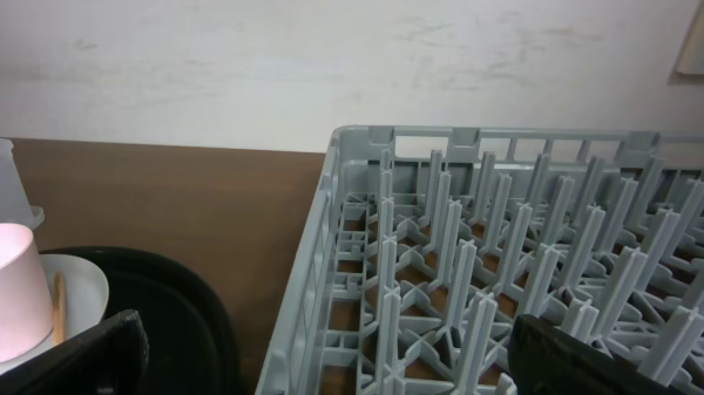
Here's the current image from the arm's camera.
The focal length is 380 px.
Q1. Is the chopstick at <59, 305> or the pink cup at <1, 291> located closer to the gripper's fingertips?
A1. The pink cup

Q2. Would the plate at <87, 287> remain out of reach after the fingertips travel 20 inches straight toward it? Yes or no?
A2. No

